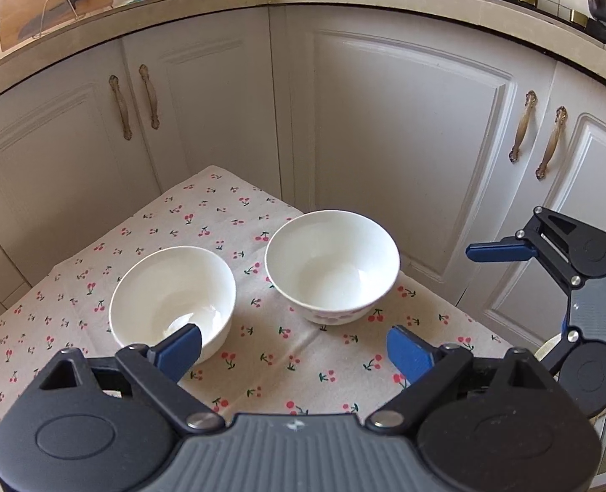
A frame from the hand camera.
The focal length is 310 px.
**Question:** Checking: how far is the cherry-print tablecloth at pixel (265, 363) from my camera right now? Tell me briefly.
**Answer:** Maybe 24.8 centimeters.

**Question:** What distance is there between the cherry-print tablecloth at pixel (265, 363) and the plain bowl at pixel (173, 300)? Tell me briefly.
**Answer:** Somewhere around 11.1 centimeters.

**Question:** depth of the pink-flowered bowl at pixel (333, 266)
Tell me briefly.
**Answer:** The pink-flowered bowl at pixel (333, 266) sits about 31.8 centimeters away.

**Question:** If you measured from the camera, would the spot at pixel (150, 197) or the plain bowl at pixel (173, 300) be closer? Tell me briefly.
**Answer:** Looks like the plain bowl at pixel (173, 300).

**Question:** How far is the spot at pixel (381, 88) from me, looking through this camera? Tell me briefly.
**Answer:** 58.4 centimeters, roughly.

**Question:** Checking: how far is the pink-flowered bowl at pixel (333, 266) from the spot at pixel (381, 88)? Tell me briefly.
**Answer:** About 46.1 centimeters apart.

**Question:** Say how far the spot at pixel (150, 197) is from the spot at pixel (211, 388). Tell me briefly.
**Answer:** Estimated: 55.6 centimeters.

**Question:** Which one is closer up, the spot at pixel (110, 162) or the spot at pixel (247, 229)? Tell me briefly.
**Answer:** The spot at pixel (247, 229) is the nearer one.

